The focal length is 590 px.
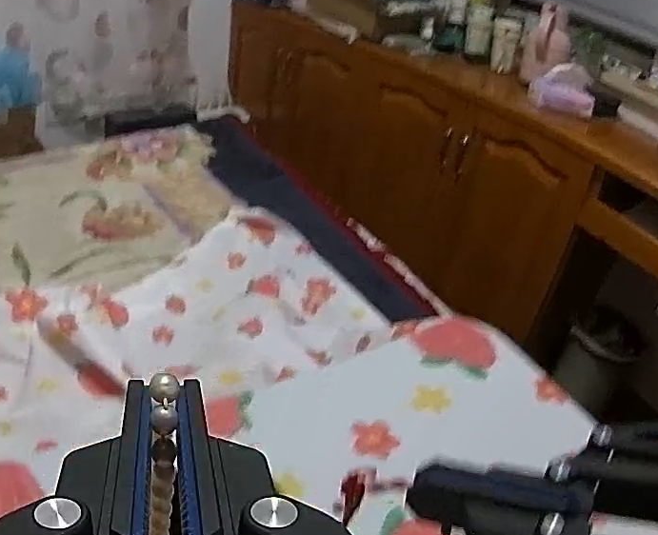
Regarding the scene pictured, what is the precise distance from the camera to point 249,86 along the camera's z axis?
2.21 m

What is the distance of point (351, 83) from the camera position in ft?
5.80

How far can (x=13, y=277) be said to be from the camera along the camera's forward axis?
88.3 centimetres

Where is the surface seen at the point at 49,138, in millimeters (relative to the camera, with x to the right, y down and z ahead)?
(-990, -473, 1904)

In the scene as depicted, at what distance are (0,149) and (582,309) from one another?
1.81m

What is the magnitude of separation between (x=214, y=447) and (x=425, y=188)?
1600 millimetres

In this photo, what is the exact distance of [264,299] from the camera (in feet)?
2.81

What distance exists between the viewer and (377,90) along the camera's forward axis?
169.1cm

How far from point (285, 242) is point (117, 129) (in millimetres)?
1177

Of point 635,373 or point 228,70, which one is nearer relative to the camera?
point 635,373

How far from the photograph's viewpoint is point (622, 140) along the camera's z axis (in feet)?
4.43

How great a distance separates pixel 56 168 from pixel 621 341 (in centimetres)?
156.0

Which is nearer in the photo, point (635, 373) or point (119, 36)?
point (635, 373)

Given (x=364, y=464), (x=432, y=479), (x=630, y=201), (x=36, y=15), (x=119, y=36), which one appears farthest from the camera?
(x=119, y=36)

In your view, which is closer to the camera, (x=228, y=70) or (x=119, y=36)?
(x=119, y=36)

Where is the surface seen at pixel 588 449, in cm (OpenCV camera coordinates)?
(9.9, 6.4, 19.3)

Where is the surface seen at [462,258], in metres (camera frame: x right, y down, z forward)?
(0.373, -0.023, 1.602)

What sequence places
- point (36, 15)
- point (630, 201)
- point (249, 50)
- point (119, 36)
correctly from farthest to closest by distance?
point (249, 50), point (119, 36), point (36, 15), point (630, 201)

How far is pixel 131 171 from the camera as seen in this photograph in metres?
1.24

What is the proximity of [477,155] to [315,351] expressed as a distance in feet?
2.97

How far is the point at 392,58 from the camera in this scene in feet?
5.32

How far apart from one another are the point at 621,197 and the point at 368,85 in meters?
0.83

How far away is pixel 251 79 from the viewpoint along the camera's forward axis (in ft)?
7.19
